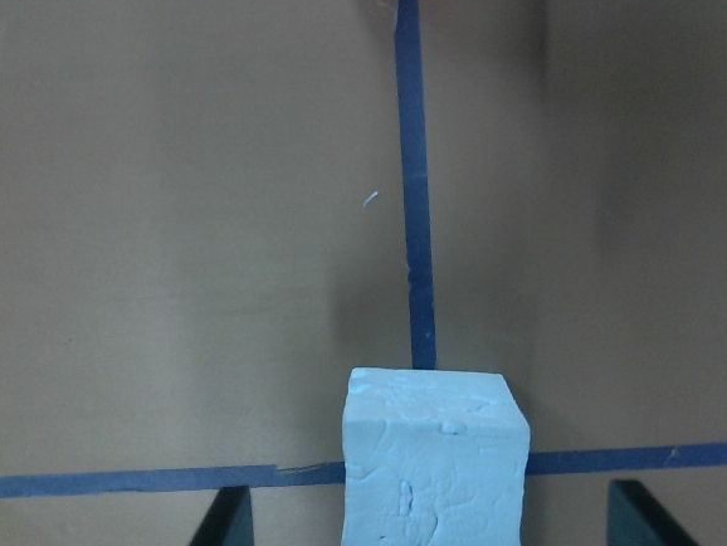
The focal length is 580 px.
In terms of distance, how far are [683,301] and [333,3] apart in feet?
0.58

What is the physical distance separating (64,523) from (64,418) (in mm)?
48

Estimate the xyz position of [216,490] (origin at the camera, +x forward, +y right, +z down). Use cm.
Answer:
(24.9, -6.3, 9.3)

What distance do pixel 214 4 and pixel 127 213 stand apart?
8.7 cm

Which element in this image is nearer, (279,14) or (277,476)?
(279,14)

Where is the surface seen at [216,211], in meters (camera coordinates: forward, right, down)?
(0.234, -0.058, -0.024)

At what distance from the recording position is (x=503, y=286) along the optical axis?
0.23 meters

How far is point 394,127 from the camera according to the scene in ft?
0.74

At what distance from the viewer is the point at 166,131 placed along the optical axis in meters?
0.23

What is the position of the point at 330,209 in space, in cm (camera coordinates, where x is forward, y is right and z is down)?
(23.1, -1.3, -2.5)

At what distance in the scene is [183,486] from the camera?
9.83 inches

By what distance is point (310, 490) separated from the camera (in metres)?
0.25

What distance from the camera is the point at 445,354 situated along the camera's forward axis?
23.6cm

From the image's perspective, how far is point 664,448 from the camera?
0.771 feet

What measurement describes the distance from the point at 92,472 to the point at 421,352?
15.0 centimetres

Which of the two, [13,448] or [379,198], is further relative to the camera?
[13,448]

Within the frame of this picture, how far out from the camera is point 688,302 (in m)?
0.23

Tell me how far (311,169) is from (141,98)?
0.07 metres

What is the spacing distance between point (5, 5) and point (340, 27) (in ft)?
0.42

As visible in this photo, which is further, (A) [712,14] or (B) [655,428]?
(B) [655,428]

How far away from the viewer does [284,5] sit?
0.732 feet
